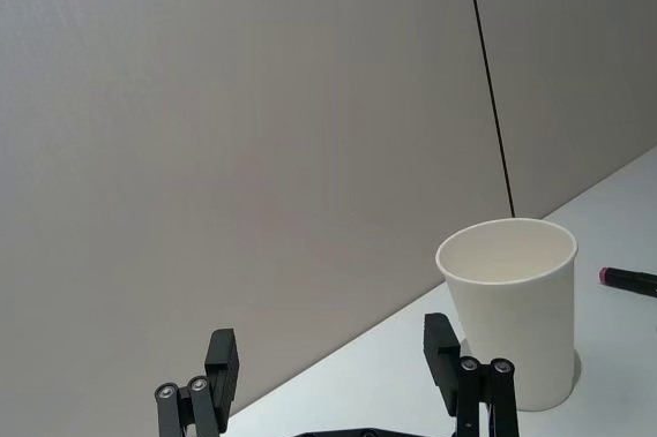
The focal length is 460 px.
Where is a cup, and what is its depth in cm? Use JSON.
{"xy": [507, 268], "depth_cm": 32.0}
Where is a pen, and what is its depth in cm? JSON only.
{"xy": [642, 284], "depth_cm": 36.8}
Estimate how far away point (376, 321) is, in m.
0.446
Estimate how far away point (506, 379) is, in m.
0.150
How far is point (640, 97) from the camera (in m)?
0.609
